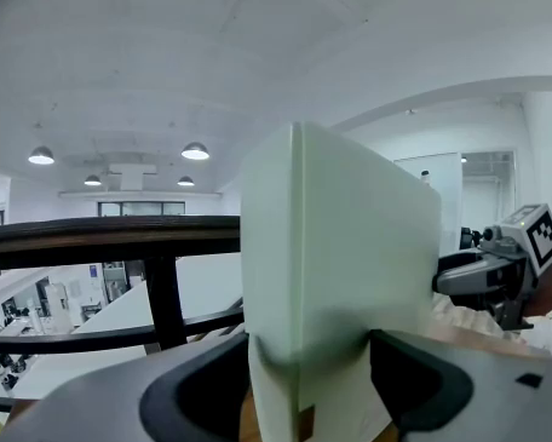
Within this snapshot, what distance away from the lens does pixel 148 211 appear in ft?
19.356

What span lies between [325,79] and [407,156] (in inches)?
81.90

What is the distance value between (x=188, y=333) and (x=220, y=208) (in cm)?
692.7

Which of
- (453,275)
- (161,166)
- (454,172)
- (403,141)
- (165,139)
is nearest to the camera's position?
(453,275)

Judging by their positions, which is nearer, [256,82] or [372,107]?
[372,107]

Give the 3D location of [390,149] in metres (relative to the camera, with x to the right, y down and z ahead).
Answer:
(2.223, -1.505, 3.172)

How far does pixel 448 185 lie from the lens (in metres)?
2.241

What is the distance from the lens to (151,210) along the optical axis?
19.592ft

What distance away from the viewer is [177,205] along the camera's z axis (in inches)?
252.58

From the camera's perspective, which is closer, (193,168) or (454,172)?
(454,172)

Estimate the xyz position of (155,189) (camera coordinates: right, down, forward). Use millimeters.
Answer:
(-3993, -1114, 5704)

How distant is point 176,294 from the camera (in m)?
0.329

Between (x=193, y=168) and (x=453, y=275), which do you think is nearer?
(x=453, y=275)

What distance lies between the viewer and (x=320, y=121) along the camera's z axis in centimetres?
217.8

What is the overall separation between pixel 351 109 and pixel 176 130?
4.364 metres

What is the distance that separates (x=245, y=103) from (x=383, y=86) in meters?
2.962

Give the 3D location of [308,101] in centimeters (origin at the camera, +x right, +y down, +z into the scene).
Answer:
(40.3, -170.6, 237.5)

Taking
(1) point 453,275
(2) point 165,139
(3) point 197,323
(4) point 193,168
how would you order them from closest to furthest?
(1) point 453,275, (3) point 197,323, (2) point 165,139, (4) point 193,168

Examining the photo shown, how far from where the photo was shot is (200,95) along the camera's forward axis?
3238mm

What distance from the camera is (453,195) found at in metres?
2.168

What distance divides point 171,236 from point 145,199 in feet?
23.125

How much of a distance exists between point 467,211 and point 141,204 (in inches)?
398.18

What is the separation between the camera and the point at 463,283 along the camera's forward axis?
12.4 centimetres
